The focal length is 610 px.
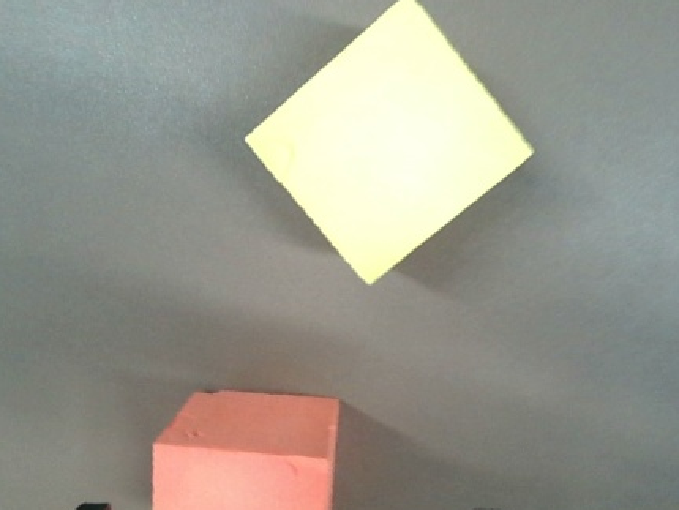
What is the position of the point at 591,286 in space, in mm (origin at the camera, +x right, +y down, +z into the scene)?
(101, 13, 246)

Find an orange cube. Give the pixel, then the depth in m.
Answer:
(245, 496), 0.205 m

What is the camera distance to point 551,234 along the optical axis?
0.800 ft

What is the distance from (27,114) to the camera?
25.3 cm

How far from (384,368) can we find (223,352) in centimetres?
6.9

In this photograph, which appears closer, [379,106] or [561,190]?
[379,106]

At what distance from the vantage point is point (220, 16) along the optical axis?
24.3cm

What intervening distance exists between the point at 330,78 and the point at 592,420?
17.7cm

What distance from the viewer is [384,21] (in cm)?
18.2

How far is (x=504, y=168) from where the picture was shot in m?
0.184

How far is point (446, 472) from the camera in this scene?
0.260 m

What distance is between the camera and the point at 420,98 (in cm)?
18.3

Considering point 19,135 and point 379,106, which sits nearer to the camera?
point 379,106

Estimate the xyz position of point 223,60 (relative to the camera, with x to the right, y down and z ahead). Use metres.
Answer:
(-0.045, -0.075, 0.244)

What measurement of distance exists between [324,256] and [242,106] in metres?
0.067

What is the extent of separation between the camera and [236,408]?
0.241m

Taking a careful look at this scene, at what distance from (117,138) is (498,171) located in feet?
0.505

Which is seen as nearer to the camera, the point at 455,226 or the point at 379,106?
the point at 379,106
